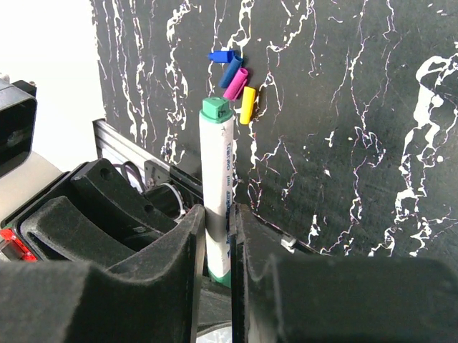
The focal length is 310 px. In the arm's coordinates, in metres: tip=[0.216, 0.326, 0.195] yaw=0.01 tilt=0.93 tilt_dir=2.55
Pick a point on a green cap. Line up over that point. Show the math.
Green cap: pixel (217, 113)
Spot straight below the gripper: (378, 139)
Gap right in the image ≈ 0.012 m (as if seen from straight overhead; perspective puts the point's pixel left of the landing spot)
Gap up in the image ≈ 0.050 m
Image right, in the arm's axes = (cos(yaw), sin(yaw)) = (cos(0.01), sin(0.01)) = (1.000, 0.010)
Image up, in the arm's axes = (-sin(yaw), cos(yaw)) = (-0.010, 1.000)
Move = gap right * image right + gap up * image up = 0.012 * (1.000, 0.010) + 0.050 * (-0.010, 1.000) = (0.011, 0.050) m
Target = tip + move = (0.216, 0.326) + (0.011, 0.050) = (0.227, 0.376) m
Length of the move = sqrt(0.011^2 + 0.050^2) = 0.051 m
Lined up before moving (within 0.02 m)? 0.051 >= 0.02, so no
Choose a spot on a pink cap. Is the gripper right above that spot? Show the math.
Pink cap: pixel (238, 82)
Spot straight below the gripper: (378, 139)
Gap right in the image ≈ -0.156 m
Gap up in the image ≈ 0.034 m
Image right, in the arm's axes = (cos(yaw), sin(yaw)) = (cos(0.01), sin(0.01)) = (1.000, 0.010)
Image up, in the arm's axes = (-sin(yaw), cos(yaw)) = (-0.010, 1.000)
Move = gap right * image right + gap up * image up = -0.156 * (1.000, 0.010) + 0.034 * (-0.010, 1.000) = (-0.156, 0.032) m
Target = tip + move = (0.216, 0.326) + (-0.156, 0.032) = (0.060, 0.358) m
Length of the move = sqrt((-0.156)^2 + 0.032^2) = 0.159 m
Lined up (within 0.02 m)? 0.159 >= 0.02, so no
